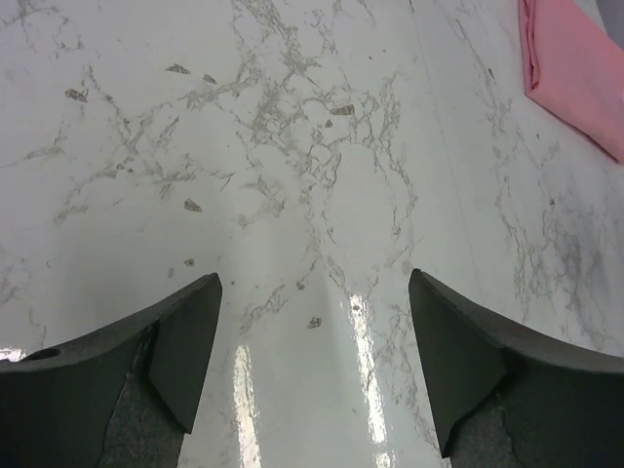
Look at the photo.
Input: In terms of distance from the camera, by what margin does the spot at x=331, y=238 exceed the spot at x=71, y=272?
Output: Close to 3.2 inches.
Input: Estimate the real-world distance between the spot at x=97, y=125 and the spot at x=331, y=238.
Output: About 6.2 inches.
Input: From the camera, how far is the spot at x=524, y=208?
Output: Close to 15.6 inches.
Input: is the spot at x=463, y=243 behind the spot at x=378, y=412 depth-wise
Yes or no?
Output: yes
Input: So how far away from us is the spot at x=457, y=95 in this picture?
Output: 15.3 inches, roughly.
